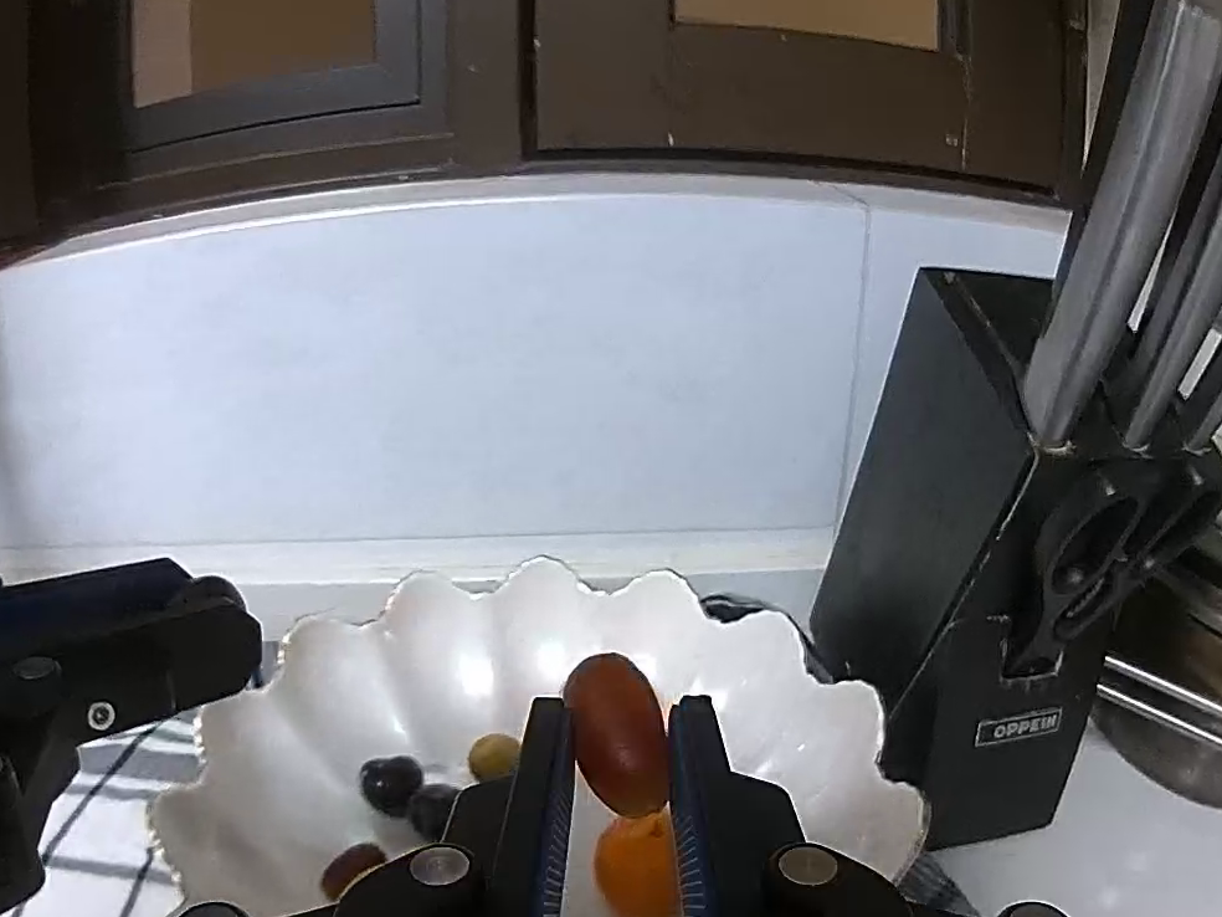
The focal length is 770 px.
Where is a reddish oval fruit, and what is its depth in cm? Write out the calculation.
Position in the image: (611, 702)
Edges: (602, 654), (634, 817)
Apparent span = sqrt((634 - 602)**2 + (817 - 654)**2) = 166 px
Actual span ~ 2.9 cm
Distance from the camera = focal length * actual span / apparent span = 770 * 2.9 / 166 = 13.5 cm
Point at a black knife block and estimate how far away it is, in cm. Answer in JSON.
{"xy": [929, 585], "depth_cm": 26.8}
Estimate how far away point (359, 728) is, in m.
0.34
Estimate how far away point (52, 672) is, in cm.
8.9
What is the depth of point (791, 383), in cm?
40.0
